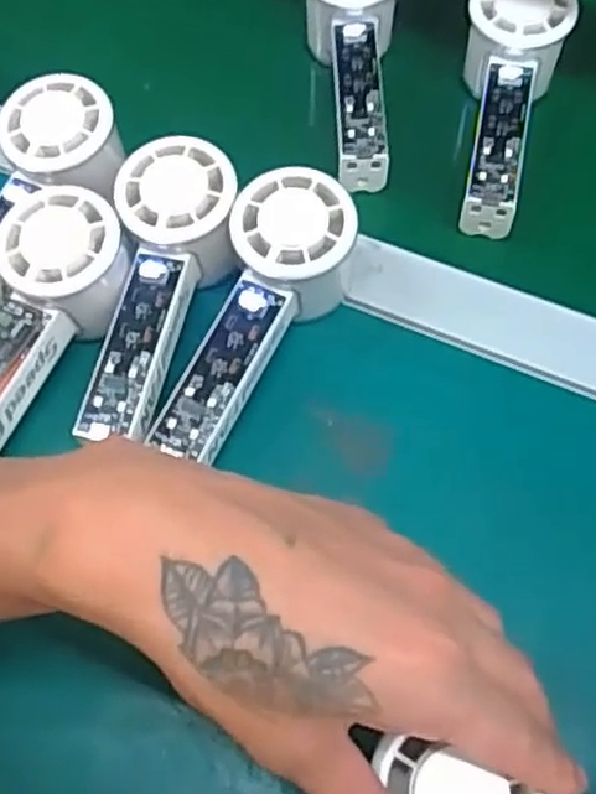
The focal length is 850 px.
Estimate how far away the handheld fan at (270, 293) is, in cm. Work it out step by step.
Endpoints: (315, 169), (205, 465)
Real span ≈ 14.7 cm
Span in the image = √((315 − 205)² + (465 − 169)²) = 316 px
Distance = focal length × real span / span in the image = 850 × 14.7 / 316 = 39.5 cm
